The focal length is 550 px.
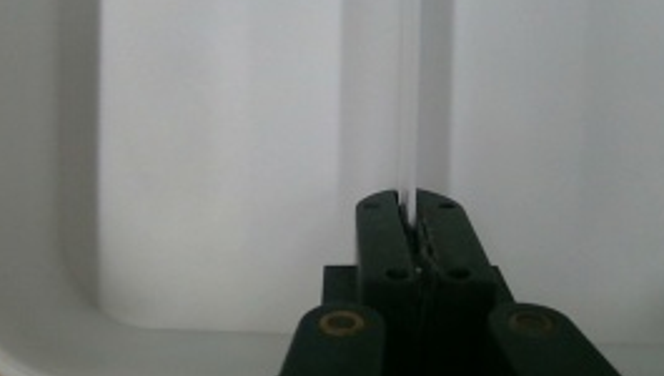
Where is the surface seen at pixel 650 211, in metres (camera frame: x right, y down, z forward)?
(0.101, 0.008, 0.169)

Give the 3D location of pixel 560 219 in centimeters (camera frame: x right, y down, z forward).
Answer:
(7.3, 1.0, 17.2)

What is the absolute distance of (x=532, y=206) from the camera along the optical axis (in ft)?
0.57

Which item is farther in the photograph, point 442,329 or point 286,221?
point 286,221

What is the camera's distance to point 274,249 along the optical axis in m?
0.18

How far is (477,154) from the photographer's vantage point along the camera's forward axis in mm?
175

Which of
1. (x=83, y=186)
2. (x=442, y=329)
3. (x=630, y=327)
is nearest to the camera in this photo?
(x=442, y=329)

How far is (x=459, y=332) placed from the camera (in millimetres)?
79

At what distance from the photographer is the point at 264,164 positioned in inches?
7.24

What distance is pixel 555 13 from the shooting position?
0.567ft

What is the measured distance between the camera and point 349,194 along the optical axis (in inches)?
7.17

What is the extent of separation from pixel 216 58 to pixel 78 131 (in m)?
0.05

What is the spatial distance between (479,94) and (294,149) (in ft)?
0.21

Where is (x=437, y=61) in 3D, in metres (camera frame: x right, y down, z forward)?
(0.034, -0.041, 0.177)

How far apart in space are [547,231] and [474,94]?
5.0cm

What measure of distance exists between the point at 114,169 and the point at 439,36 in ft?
0.39

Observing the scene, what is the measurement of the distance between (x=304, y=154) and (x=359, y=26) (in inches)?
1.81

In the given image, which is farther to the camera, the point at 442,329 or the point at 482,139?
the point at 482,139

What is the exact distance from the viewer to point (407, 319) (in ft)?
0.26

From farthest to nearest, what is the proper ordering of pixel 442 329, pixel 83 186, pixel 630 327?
pixel 83 186 > pixel 630 327 > pixel 442 329

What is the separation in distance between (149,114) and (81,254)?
53 mm

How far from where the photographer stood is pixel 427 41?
177mm
